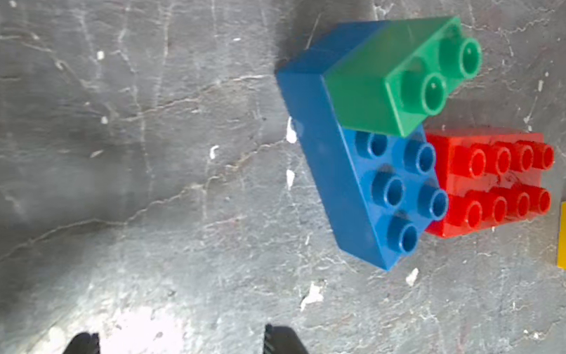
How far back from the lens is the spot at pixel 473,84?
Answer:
It's roughly 8.3 inches from the lens.
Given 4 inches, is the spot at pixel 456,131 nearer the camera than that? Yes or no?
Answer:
no
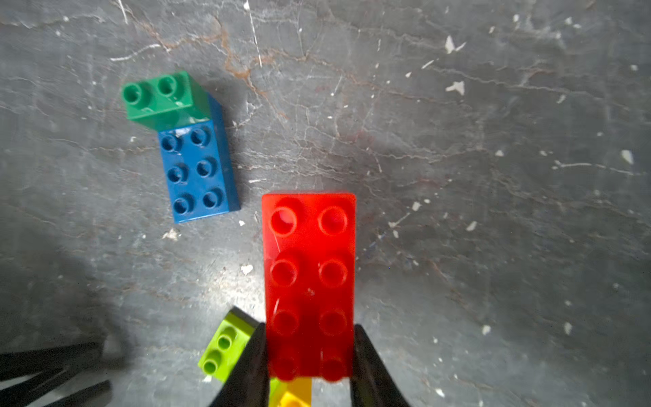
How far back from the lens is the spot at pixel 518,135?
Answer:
It's roughly 5.4 inches from the lens.
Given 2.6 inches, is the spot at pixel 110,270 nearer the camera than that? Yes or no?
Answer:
no
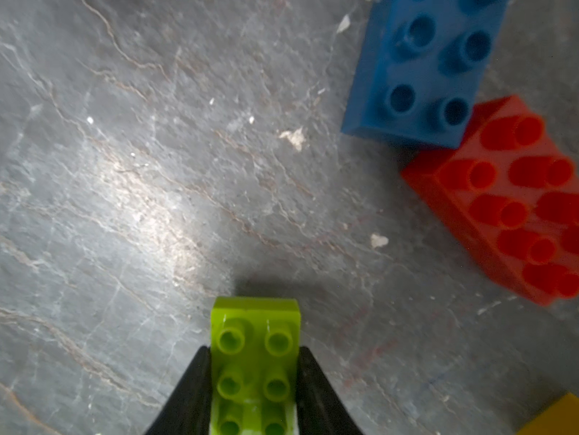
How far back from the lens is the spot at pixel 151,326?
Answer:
It's roughly 3.8 inches from the lens.
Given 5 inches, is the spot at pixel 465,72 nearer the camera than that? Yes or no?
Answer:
yes
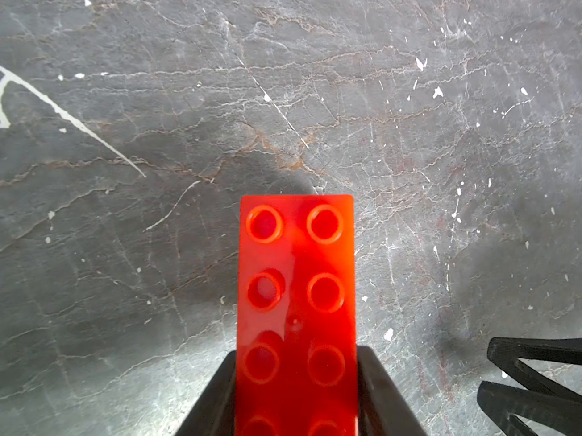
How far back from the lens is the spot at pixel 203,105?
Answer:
It's roughly 6.2 inches from the lens.
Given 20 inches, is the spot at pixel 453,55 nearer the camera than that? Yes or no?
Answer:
yes
